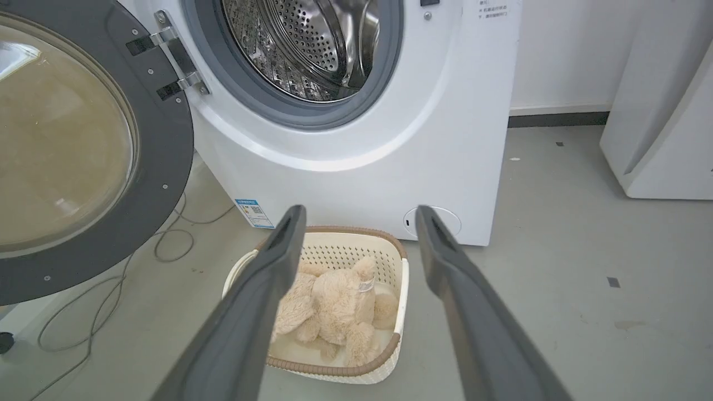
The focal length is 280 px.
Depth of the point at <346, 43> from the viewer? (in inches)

29.0 in.

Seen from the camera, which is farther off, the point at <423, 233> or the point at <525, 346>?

The point at <423, 233>.

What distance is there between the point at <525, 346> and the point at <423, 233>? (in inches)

1.9 in.

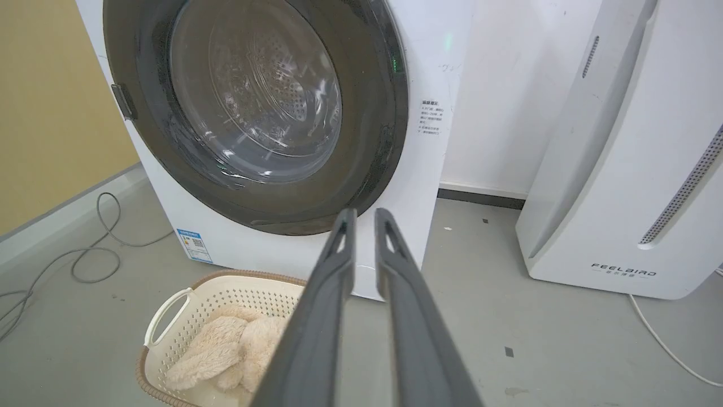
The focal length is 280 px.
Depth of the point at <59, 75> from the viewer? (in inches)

32.1 in.

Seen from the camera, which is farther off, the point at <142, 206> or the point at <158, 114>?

The point at <142, 206>.

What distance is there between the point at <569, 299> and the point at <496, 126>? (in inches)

20.7 in.

